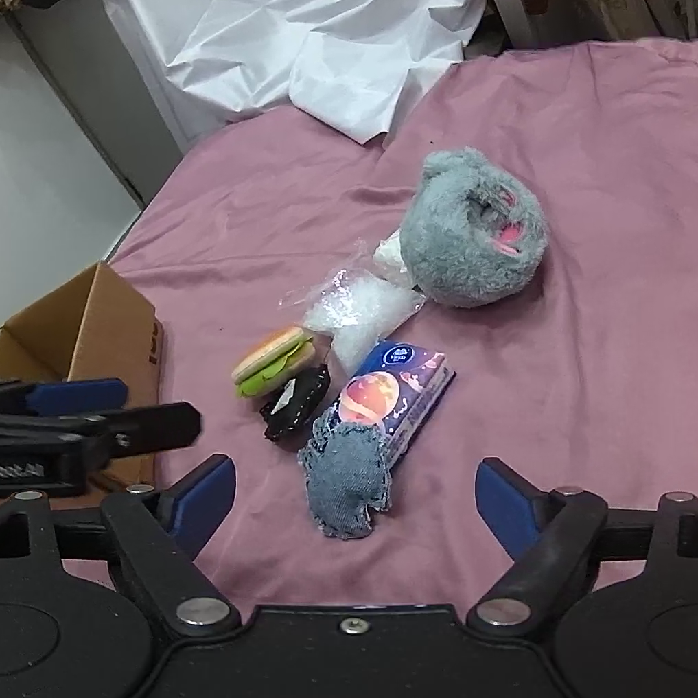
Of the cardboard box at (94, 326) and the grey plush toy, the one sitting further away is the cardboard box.
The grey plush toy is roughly 8.2 centimeters across.
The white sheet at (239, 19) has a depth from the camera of 72.6 centimeters.
